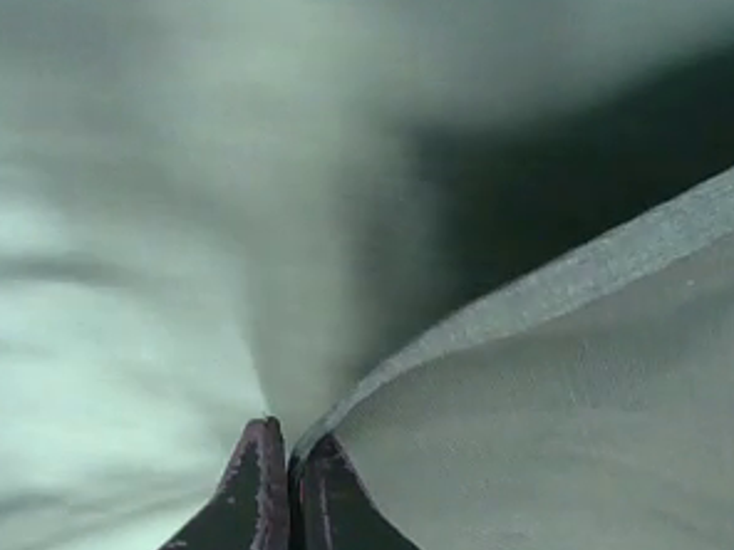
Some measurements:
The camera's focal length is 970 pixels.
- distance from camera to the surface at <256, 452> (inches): 5.3
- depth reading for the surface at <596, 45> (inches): 6.1
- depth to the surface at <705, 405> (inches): 7.1
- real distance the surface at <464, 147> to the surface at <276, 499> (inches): 2.9
